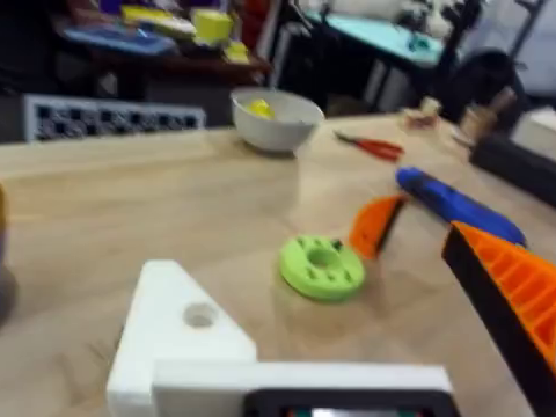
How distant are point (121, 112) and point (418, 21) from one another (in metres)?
1.527

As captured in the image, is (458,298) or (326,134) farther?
(326,134)

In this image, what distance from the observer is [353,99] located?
303.6 cm

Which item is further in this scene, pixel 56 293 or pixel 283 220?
pixel 283 220

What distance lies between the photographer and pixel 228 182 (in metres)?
0.584

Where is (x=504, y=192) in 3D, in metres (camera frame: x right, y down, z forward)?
(0.395, -0.027, 0.763)

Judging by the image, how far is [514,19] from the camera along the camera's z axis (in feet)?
5.165

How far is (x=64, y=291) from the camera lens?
35.9cm

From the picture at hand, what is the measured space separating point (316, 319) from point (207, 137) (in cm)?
40.6

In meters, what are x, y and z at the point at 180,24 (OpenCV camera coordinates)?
(-0.376, -0.703, 1.603)

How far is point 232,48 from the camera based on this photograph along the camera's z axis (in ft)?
5.516

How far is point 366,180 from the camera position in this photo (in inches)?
27.13

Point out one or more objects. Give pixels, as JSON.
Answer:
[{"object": "white bowl", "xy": [277, 119]}, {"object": "bare white holder", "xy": [180, 330]}]

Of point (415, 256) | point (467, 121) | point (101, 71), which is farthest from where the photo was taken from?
point (101, 71)

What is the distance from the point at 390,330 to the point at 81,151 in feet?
1.509

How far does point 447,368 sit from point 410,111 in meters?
0.734

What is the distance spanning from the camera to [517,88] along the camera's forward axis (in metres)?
1.620

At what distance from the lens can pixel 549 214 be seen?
72.4 cm
